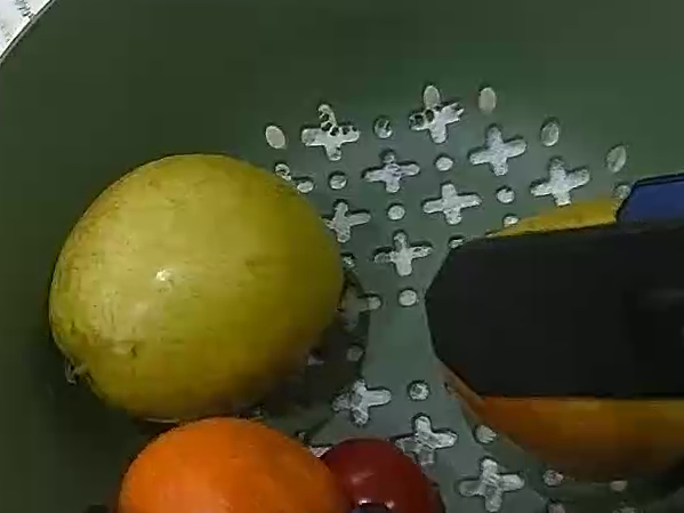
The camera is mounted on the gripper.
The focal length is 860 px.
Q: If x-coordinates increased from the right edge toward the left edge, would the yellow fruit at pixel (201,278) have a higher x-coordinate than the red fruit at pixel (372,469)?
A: Yes.
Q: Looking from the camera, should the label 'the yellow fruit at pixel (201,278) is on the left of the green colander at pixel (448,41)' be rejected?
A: No.
